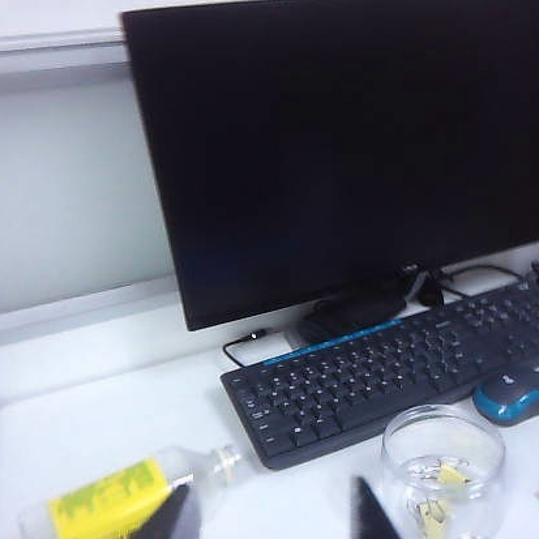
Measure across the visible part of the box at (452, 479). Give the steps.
Real span ~ 10.0 cm
Opposite edges: (381, 479), (501, 479)
Span in the image = 501 - 381 = 120 px
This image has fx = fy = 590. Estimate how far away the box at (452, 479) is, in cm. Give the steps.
Distance from the camera = focal length * real span / span in the image = 590 * 10.0 / 120 = 49.2 cm
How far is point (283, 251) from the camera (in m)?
0.657
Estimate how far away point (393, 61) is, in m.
0.622
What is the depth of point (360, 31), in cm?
59.7
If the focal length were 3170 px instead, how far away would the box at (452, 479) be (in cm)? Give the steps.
Distance from the camera = focal length * real span / span in the image = 3170 * 10.0 / 120 = 264.2 cm
